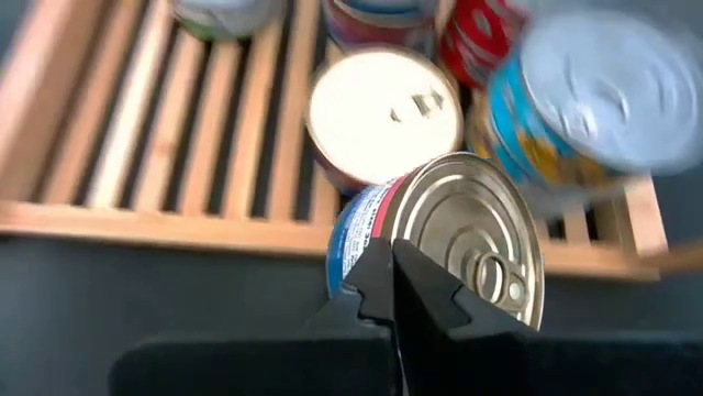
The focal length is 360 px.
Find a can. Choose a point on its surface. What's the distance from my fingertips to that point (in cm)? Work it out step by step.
Where the fingertips would meet: pixel (384, 259), depth ≈ 10.9 cm
Can: pixel (385, 120), depth ≈ 20.3 cm
Forward = object depth - fingertip depth = 20.3 - 10.9 = 9.4 cm
Right of the fingertips ≈ 1.0 cm
Down from the fingertips ≈ -6.3 cm
Total distance = sqrt(forward^2 + right^2 + down^2) = sqrt(9.4^2 + 1.0^2 + (-6.3)^2) = 11.4 cm
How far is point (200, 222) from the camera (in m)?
0.210
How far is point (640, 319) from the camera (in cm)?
22.0
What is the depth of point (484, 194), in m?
0.137
